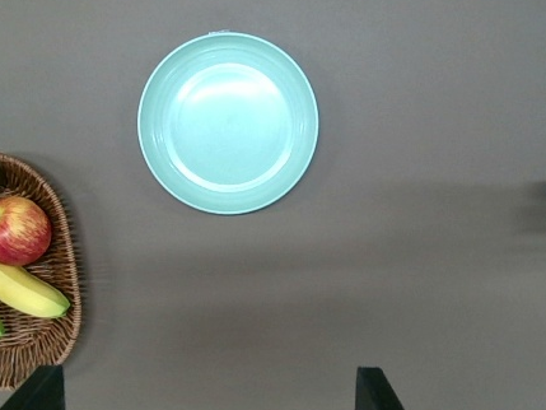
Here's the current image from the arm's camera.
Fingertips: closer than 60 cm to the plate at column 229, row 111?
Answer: Yes.
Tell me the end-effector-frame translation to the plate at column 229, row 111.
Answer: 0.6 cm left, 11.6 cm up and 40.5 cm forward.
